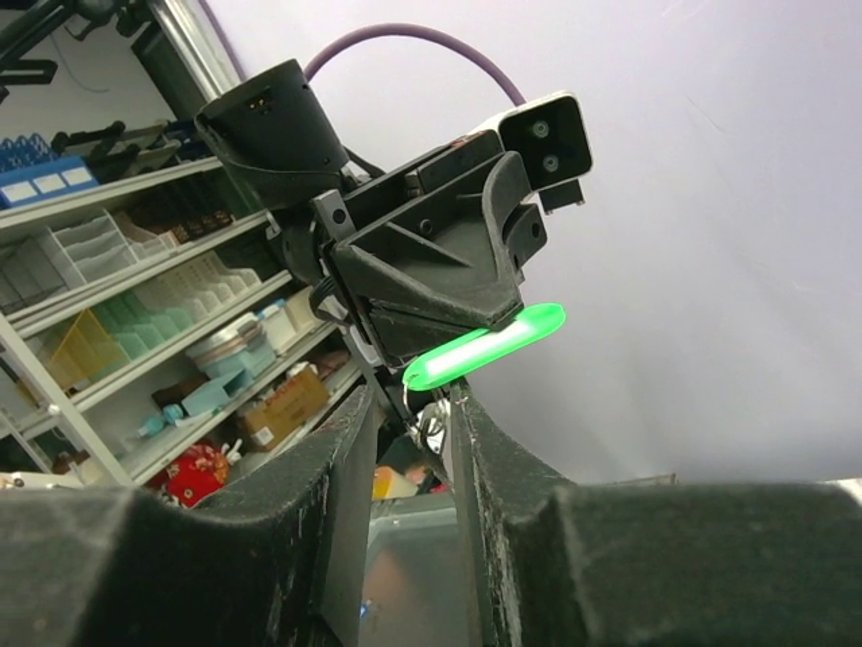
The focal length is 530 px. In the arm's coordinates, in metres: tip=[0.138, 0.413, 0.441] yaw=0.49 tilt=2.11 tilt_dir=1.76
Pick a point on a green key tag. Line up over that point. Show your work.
Green key tag: at (480, 347)
Spot straight below the gripper: (413, 396)
Gap right in the picture ≈ 0.023 m
Gap up in the picture ≈ 0.001 m
Picture right, in the arm's axes = (cos(yaw), sin(yaw)) = (cos(0.49), sin(0.49)) = (0.882, 0.471)
Picture up, in the arm's axes = (-sin(yaw), cos(yaw)) = (-0.471, 0.882)
Move = gap right × picture right + gap up × picture up = 0.023 × (0.882, 0.471) + 0.001 × (-0.471, 0.882) = (0.020, 0.012) m
New position = tip + move = (0.138, 0.413) + (0.020, 0.012) = (0.158, 0.425) m
Length of the move = √(0.020² + 0.012²) = 0.023 m
Lined up to begin with (within 0.02 m)? 0.023 ≥ 0.02, so no
